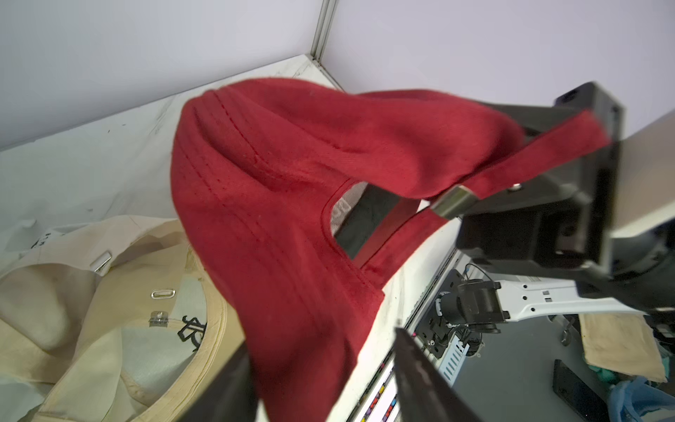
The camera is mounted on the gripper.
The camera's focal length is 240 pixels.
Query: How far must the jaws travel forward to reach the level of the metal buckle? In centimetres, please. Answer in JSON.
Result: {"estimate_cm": 5.1}
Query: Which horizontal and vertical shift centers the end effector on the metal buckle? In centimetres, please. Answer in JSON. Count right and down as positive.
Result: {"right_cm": 6.5, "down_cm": -3.5}
